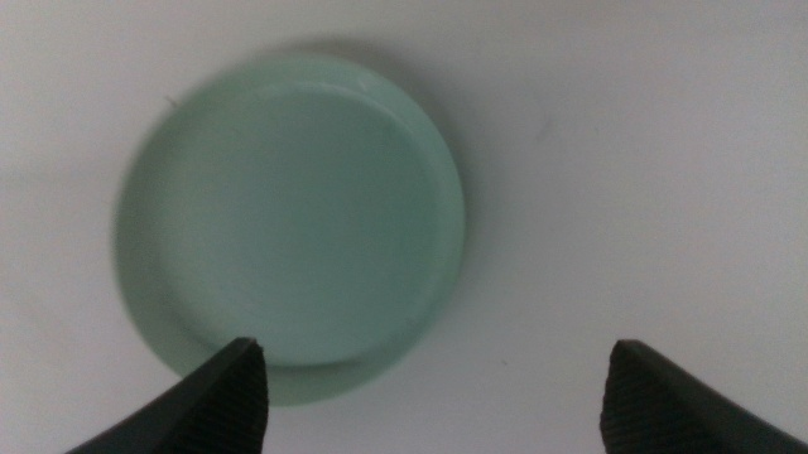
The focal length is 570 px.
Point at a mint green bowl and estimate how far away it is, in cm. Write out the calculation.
Location: (291, 237)
Edges: (129, 175), (455, 278)
Apparent size = √((455 − 129)² + (278 − 175)²) = 342 px
Real size ≈ 19.0 cm
Distance from the camera = focal length × real size / apparent size = 570 × 19.0 / 342 = 31.7 cm
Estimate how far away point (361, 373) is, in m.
0.294
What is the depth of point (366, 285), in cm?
30.1
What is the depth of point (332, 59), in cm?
31.4
